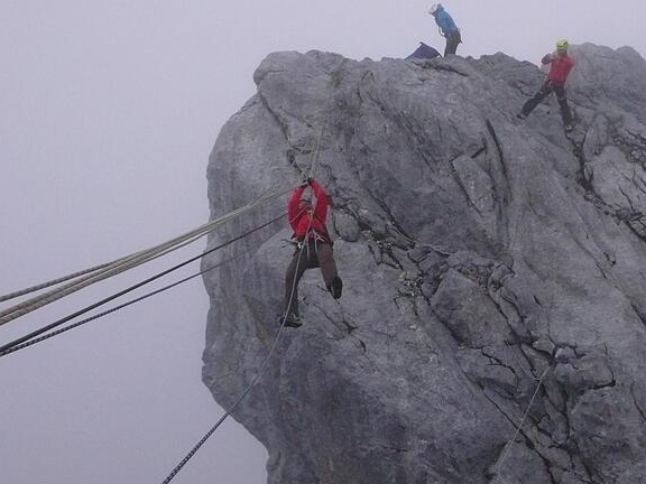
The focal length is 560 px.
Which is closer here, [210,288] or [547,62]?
[547,62]

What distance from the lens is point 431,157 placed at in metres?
14.2

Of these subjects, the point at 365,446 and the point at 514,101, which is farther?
the point at 514,101

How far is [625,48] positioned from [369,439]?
17.1m

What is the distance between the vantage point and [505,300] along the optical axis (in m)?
12.5

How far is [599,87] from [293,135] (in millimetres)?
10379

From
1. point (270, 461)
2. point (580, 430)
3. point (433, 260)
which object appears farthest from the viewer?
point (270, 461)

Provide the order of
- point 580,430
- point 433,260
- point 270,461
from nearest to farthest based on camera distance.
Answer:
1. point 580,430
2. point 433,260
3. point 270,461

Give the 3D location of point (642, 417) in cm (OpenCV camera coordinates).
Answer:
(633, 348, 1073)

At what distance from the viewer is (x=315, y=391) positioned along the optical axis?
43.3 feet

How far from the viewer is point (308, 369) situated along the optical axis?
13182 millimetres

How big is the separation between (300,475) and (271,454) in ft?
12.6

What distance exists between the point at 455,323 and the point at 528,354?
5.56 ft

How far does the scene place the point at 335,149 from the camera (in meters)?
15.7

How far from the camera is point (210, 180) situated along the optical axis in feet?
60.1

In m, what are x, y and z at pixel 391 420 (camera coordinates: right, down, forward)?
(1.51, 3.92, 12.13)

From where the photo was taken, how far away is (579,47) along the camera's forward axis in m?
19.3

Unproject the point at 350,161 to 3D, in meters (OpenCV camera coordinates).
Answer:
(0.77, -2.23, 15.44)

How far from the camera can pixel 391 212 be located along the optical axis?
1457cm

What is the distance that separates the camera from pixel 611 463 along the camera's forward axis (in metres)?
10.7

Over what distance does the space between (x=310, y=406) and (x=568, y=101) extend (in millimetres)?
11525

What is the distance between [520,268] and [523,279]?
11.5 inches

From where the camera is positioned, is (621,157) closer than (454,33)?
Yes
